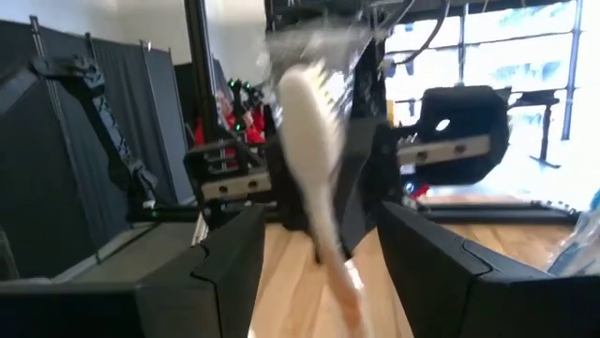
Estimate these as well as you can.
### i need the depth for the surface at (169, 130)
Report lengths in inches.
132.6 inches.

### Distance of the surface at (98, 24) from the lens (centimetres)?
About 289.0 centimetres.

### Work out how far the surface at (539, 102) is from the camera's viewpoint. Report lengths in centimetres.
Looks like 331.8 centimetres.

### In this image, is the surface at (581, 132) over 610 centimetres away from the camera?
no

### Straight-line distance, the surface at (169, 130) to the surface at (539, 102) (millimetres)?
About 4085 millimetres, straight-line.

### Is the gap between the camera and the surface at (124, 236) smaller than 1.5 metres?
no

